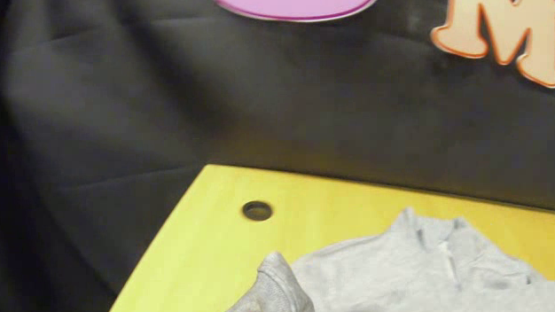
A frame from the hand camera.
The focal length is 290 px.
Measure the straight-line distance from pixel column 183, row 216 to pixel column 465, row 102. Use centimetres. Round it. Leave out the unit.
55
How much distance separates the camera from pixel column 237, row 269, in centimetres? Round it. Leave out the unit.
34
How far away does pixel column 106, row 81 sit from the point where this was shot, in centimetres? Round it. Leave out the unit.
44
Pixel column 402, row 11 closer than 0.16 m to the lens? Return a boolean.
false
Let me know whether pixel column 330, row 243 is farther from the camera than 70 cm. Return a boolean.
false
